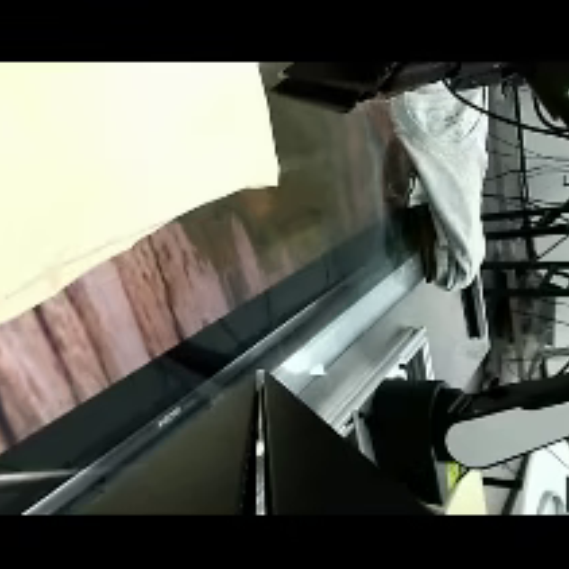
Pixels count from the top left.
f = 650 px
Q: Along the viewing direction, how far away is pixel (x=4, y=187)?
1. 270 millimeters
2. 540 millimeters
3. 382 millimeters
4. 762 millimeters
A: 3
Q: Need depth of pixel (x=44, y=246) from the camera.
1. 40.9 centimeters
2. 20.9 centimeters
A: 1
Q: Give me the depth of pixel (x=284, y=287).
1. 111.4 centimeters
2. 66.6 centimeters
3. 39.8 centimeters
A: 2
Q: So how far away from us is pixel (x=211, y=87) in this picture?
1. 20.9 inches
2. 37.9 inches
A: 1
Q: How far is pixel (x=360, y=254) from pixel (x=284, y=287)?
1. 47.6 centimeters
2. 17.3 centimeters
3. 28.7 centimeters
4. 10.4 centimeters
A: 2
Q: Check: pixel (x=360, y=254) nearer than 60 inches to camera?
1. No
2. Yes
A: 2
